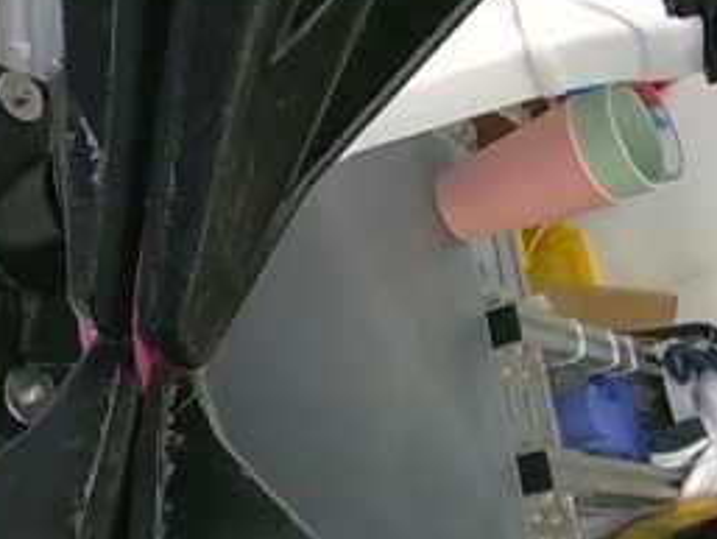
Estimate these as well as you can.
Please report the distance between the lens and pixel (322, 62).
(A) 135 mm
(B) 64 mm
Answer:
(A)
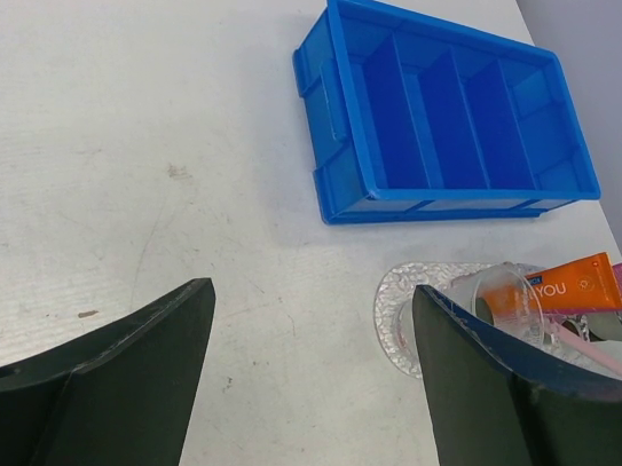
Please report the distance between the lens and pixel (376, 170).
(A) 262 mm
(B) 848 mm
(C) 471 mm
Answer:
(C)
